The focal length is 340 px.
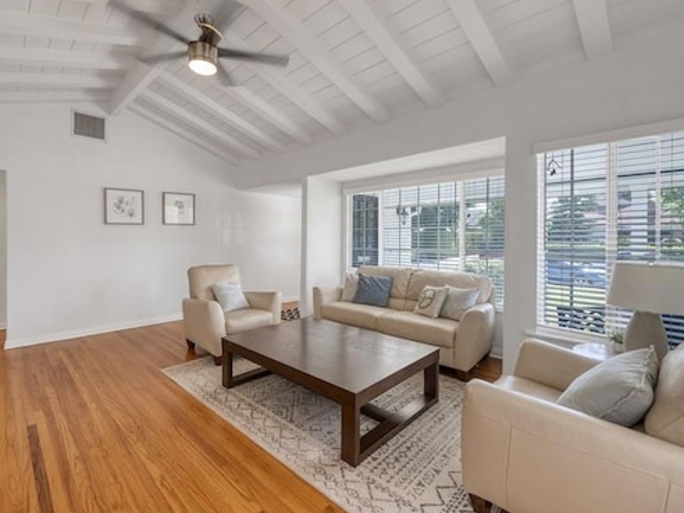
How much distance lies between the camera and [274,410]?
8.28 feet

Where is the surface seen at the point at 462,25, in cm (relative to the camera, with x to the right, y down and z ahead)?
(84, -165, 252)

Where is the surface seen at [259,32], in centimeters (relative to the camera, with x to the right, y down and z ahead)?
(-73, -195, 285)

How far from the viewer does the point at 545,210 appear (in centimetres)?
314

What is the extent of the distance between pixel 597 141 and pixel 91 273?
5564 mm

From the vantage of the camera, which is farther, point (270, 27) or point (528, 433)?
point (270, 27)

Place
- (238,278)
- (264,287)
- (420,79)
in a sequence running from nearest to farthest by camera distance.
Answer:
(420,79) < (238,278) < (264,287)

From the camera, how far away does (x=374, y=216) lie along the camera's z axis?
17.8ft

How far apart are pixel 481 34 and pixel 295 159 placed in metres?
2.93

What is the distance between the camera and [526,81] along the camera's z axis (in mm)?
3034

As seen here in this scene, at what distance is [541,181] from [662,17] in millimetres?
1199

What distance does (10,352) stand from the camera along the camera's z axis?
343 centimetres

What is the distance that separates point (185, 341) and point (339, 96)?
338cm

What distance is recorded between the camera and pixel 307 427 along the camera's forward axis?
2342 millimetres

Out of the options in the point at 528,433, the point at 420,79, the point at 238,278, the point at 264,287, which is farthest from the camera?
the point at 264,287

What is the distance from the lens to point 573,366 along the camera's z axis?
2.14 m

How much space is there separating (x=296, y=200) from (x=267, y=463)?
5.54 m

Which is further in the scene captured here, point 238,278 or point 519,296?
point 238,278

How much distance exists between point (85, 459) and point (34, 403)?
104cm

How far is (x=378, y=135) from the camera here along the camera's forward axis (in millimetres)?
3992

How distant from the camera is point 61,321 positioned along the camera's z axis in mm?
3984

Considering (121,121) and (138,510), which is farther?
(121,121)

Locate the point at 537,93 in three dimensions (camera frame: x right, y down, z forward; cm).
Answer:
(158, -135, 300)
